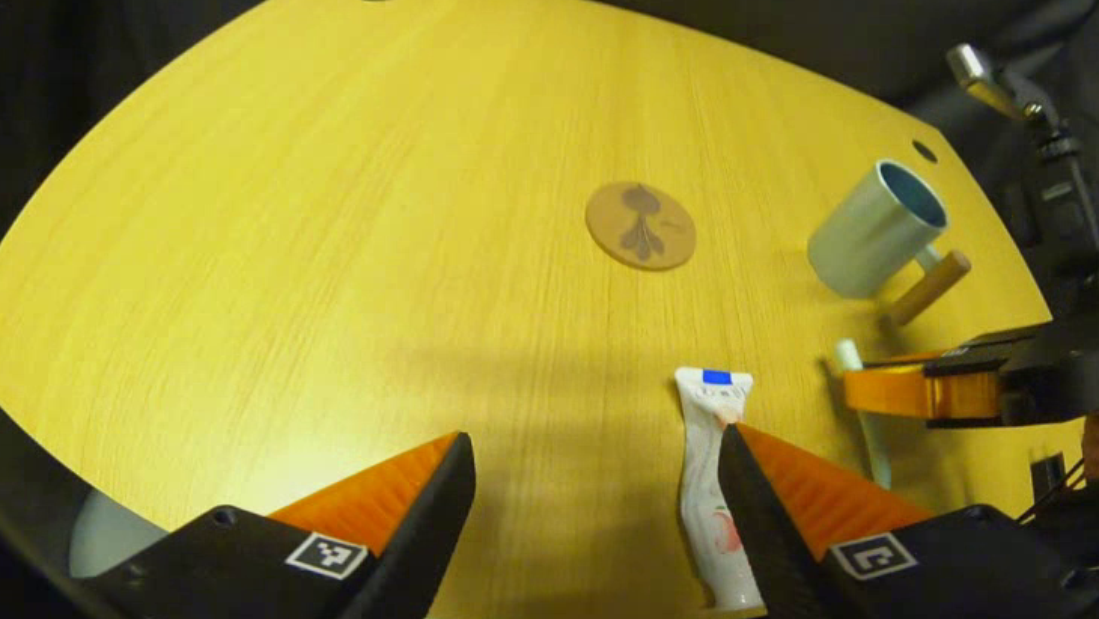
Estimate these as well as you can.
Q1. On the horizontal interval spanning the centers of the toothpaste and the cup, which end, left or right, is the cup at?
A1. right

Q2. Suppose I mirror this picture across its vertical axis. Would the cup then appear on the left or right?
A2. left

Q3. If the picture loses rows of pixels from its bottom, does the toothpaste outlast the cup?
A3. no

